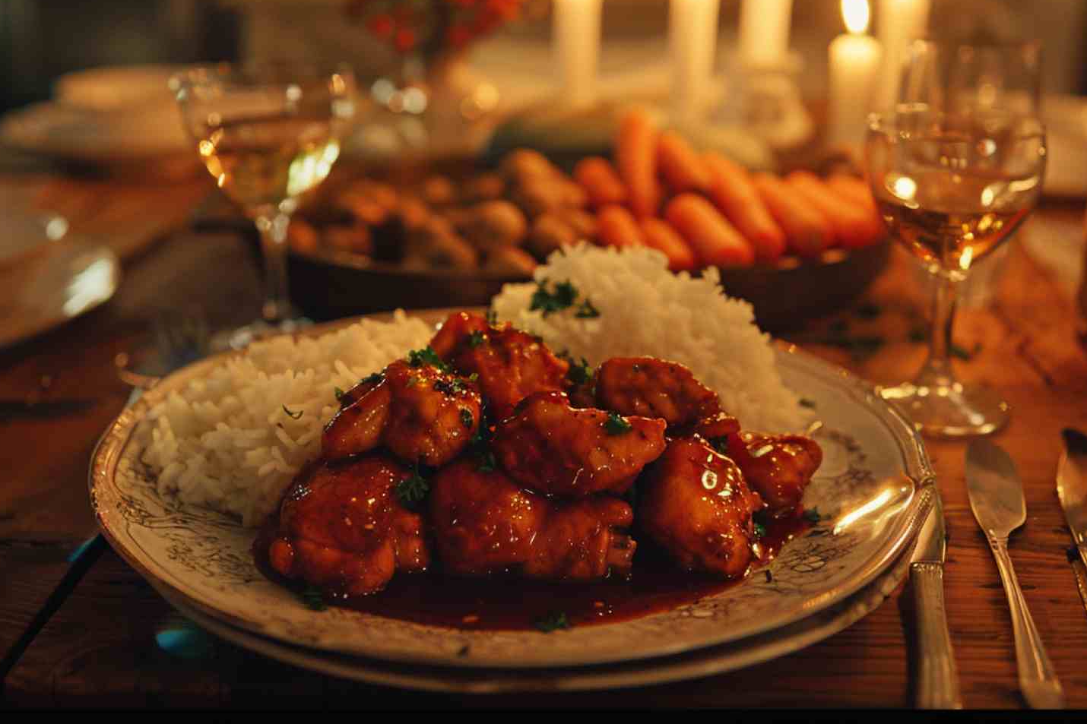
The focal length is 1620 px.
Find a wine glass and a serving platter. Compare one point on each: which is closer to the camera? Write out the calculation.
Wine glass: pixel (956, 197), depth ≈ 76.0 cm
Serving platter: pixel (727, 616), depth ≈ 55.7 cm
Depths: 55.7 < 76.0
Closer to the camera: serving platter
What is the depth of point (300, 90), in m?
0.873
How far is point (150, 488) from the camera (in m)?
0.638
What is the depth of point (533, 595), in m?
0.595
